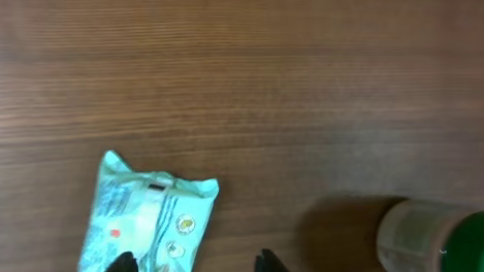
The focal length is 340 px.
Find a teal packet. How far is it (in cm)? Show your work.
Position in the image: (151, 205)
Endpoints: (87, 234), (194, 257)
Apparent size = √((194 − 87)² + (257 − 234)²) = 109 px
True size ≈ 6.9 cm
Distance = focal length × true size ÷ apparent size = 340 × 6.9 ÷ 109 = 21.5 cm
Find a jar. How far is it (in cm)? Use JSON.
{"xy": [451, 247], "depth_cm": 20.0}
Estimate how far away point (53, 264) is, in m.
0.220
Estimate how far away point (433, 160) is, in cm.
27.2
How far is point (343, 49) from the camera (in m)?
0.258
